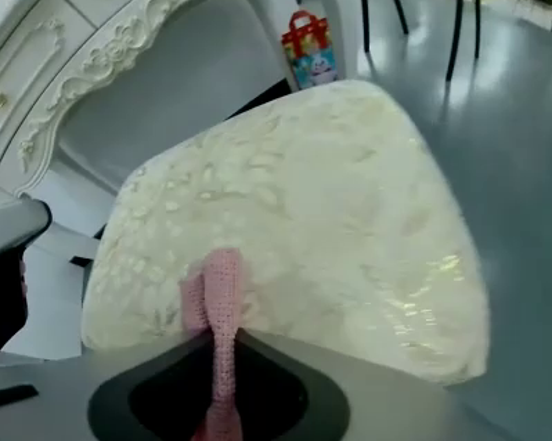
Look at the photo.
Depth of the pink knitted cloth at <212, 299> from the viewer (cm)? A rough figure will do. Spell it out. Nine centimetres
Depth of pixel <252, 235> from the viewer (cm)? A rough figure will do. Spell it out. Thirteen centimetres
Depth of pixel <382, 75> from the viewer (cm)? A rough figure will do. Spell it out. Seventy-nine centimetres
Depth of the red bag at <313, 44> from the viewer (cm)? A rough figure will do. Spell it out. Sixty centimetres
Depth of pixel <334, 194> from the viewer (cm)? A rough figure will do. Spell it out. Twelve centimetres
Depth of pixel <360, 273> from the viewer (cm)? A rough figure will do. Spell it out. Ten centimetres
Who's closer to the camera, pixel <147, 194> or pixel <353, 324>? Pixel <353, 324>
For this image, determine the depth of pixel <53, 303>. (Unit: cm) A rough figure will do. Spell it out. Sixty-one centimetres
